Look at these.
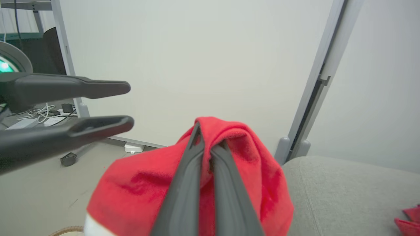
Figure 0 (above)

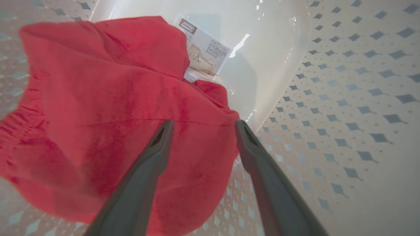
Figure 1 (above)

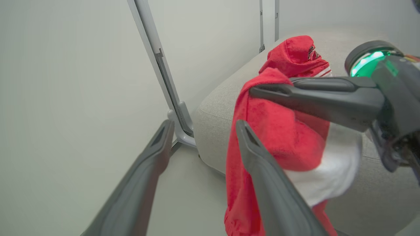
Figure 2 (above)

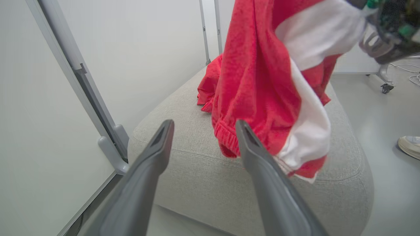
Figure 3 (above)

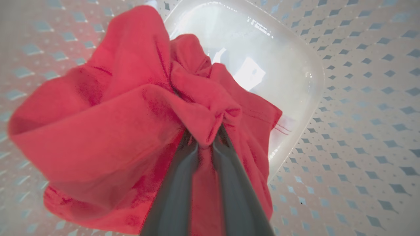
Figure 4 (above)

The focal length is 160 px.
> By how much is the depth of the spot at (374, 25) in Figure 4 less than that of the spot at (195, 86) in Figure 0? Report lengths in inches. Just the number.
21.1
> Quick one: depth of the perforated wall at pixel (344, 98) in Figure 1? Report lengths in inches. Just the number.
3.8
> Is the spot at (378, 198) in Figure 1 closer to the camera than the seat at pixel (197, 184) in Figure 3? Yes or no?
yes
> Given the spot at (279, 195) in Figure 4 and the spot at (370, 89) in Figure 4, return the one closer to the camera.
spot at (370, 89) in Figure 4
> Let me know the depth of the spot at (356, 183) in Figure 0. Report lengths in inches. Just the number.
12.0
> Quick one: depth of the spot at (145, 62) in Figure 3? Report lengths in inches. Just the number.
31.2
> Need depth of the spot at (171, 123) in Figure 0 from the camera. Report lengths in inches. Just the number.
29.0
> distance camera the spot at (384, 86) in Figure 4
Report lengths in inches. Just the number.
4.1
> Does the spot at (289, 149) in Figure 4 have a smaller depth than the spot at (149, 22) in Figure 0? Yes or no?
yes
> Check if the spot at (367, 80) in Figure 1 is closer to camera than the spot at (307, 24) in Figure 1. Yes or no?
yes
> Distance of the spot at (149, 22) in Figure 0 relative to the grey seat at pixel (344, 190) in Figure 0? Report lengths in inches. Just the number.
28.2
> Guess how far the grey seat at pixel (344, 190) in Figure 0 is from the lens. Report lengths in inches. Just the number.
11.5
